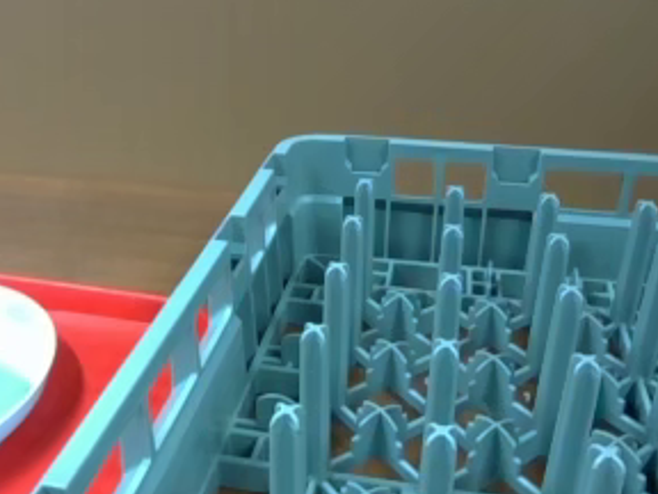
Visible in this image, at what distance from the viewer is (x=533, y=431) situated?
0.36 m

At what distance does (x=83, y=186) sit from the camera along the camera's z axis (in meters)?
0.67

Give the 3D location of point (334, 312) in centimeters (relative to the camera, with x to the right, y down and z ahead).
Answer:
(0.3, 3.2, 36.7)

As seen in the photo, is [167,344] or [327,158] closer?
[167,344]

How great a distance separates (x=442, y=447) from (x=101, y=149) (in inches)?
20.09

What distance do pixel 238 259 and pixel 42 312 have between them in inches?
5.36

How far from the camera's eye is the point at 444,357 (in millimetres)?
346

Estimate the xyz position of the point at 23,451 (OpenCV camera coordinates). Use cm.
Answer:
(-14.9, 10.0, 36.0)

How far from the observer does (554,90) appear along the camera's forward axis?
57.2 centimetres

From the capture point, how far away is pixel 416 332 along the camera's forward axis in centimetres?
42.8

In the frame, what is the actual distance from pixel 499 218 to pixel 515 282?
0.139ft

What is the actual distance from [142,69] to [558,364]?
43.7 centimetres

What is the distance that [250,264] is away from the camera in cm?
39.3

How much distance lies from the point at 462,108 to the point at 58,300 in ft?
1.10

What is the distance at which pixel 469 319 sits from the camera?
0.43 metres

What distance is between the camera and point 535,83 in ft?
1.88

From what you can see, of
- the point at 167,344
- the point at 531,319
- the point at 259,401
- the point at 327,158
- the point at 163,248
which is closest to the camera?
the point at 167,344

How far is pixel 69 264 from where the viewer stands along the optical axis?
0.53 meters

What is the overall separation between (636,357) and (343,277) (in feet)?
0.56

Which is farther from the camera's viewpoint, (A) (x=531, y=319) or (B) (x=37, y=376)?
(A) (x=531, y=319)

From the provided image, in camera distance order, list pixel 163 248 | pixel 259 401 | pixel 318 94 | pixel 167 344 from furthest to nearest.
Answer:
pixel 318 94 → pixel 163 248 → pixel 259 401 → pixel 167 344

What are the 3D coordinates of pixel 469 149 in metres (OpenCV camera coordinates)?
(0.089, -0.062, 0.470)
